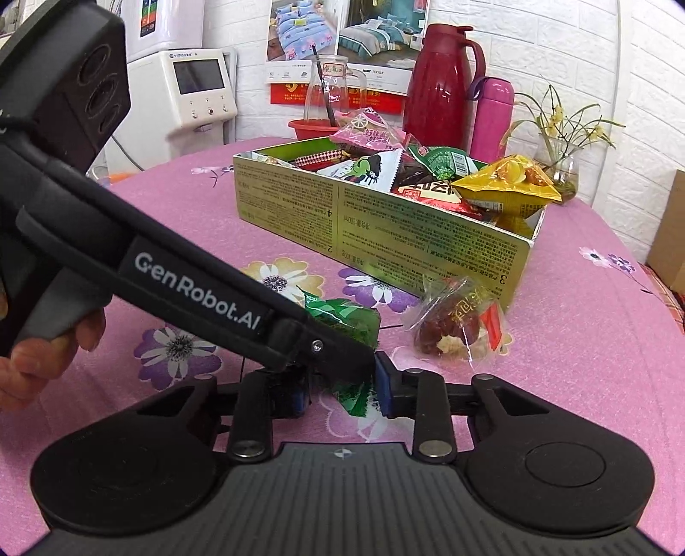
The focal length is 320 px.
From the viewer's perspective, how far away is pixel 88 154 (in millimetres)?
104

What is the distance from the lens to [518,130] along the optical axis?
55.3 cm

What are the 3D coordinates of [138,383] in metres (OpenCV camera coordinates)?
(-0.115, 0.059, 0.144)

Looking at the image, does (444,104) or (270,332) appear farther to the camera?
(444,104)

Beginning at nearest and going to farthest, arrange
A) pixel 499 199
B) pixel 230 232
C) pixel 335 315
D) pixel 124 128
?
1. pixel 335 315
2. pixel 499 199
3. pixel 230 232
4. pixel 124 128

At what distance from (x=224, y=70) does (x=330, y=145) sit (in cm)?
59.6

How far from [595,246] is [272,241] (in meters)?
0.415

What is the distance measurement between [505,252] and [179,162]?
0.616 meters

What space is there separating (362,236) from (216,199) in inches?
9.19

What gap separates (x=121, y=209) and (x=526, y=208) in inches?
10.28

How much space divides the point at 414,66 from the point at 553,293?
1.818 feet

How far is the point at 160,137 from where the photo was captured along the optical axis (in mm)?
652

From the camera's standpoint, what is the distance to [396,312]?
21.2 centimetres

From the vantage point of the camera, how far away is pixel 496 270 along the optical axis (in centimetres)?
17.7

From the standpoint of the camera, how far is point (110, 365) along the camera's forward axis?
0.150 metres

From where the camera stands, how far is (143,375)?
0.149 m

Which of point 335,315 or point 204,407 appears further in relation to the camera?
point 335,315

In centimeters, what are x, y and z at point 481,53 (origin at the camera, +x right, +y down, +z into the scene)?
(24.0, -39.1, 41.6)

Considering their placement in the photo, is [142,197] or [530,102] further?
[530,102]

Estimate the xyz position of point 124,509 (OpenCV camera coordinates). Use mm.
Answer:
(-36, 38, 32)

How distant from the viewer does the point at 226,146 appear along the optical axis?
0.672 m

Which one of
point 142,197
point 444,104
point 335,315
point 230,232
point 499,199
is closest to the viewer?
point 335,315

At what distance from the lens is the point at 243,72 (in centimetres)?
72.1
